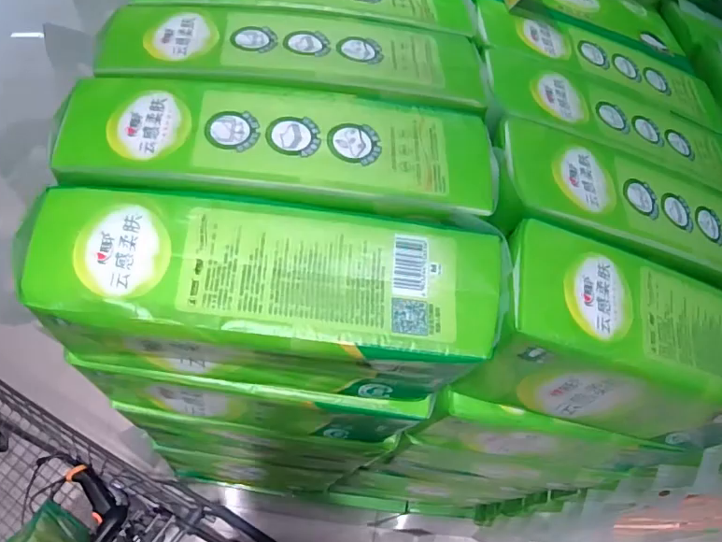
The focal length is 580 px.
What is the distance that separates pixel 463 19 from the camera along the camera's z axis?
1.703ft

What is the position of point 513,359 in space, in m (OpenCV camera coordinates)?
(0.116, 0.062, 0.418)

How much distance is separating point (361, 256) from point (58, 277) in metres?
0.196

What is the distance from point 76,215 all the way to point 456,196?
265 millimetres

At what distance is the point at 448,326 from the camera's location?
1.200ft

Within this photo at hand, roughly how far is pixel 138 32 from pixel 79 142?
126mm

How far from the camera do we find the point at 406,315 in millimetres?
364

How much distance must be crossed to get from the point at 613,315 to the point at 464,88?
212 mm

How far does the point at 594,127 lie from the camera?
48.6 cm

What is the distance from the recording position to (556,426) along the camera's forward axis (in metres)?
0.518

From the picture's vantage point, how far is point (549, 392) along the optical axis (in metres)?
0.458

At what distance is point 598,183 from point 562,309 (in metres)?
0.132

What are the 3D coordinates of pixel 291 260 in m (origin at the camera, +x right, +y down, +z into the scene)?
(-0.044, -0.007, 0.368)

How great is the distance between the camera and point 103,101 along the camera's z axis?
1.300ft

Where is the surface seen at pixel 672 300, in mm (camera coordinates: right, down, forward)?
(250, 15, 407)

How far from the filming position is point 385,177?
403mm

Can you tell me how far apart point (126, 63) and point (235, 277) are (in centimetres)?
21.2

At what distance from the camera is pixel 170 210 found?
362 millimetres
